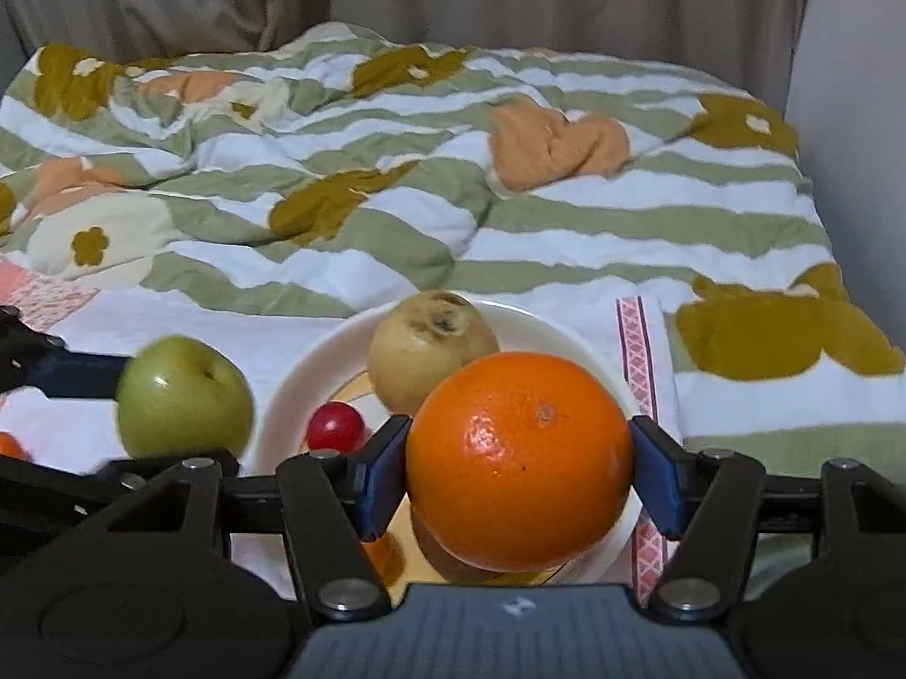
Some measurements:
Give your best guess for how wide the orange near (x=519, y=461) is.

Roughly 50 mm.

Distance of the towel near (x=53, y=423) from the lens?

Roughly 298 mm from the viewpoint.

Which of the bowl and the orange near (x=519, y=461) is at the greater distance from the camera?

The bowl lies farther out.

